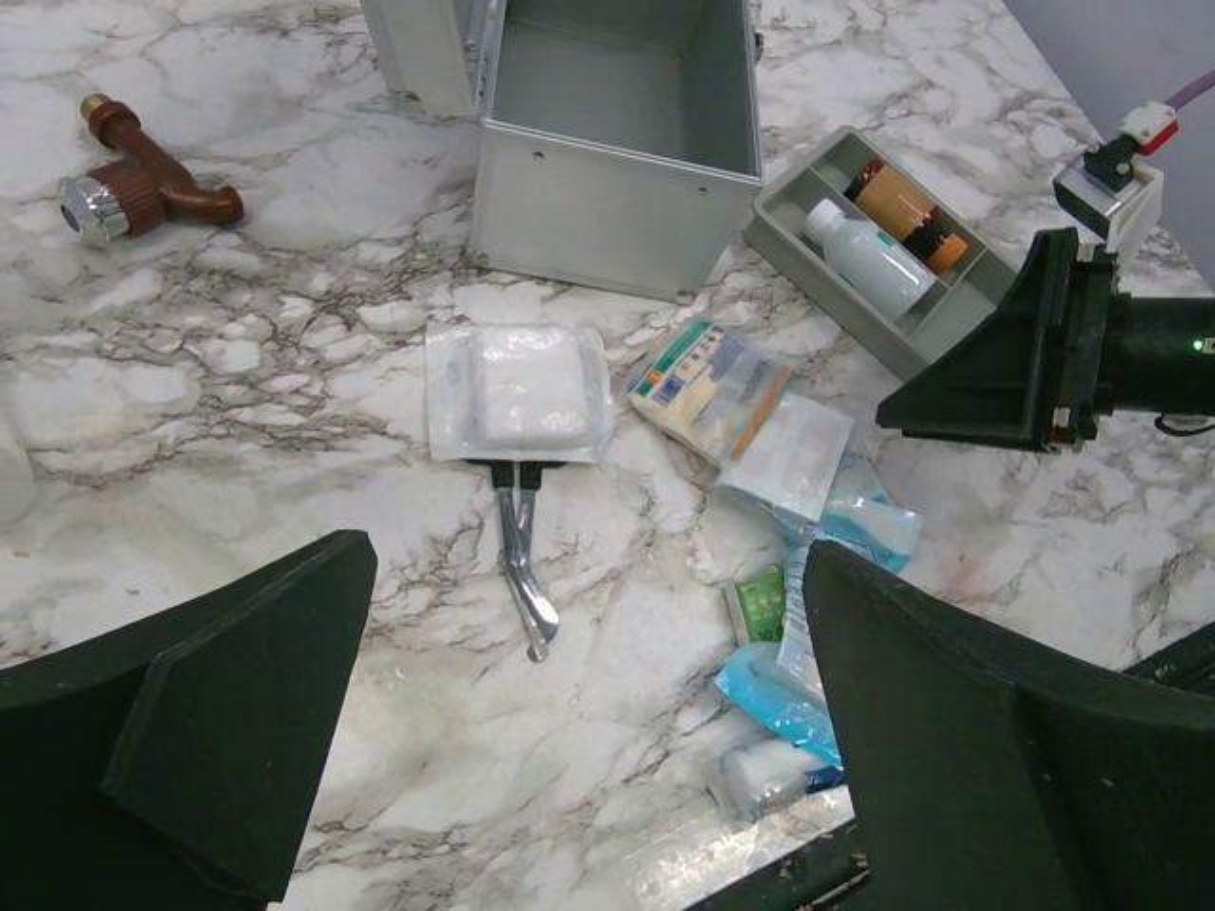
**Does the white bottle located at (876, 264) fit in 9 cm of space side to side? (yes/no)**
yes

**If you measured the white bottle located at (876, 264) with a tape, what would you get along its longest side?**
It measures roughly 10.0 cm.

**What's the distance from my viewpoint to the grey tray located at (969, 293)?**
Depth: 59.3 cm.

